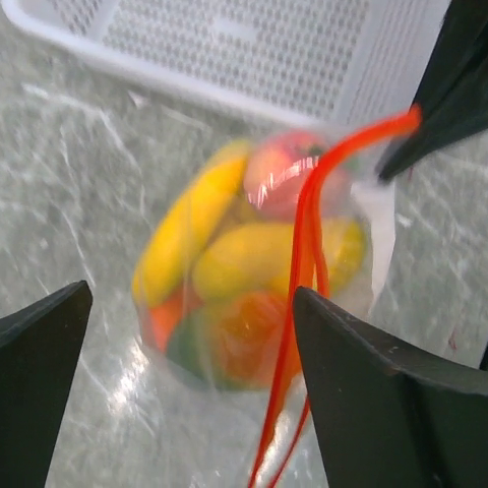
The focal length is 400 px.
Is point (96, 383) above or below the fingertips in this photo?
below
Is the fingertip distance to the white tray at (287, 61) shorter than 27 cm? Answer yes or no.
no
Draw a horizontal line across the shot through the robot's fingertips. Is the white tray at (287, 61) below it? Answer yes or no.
no
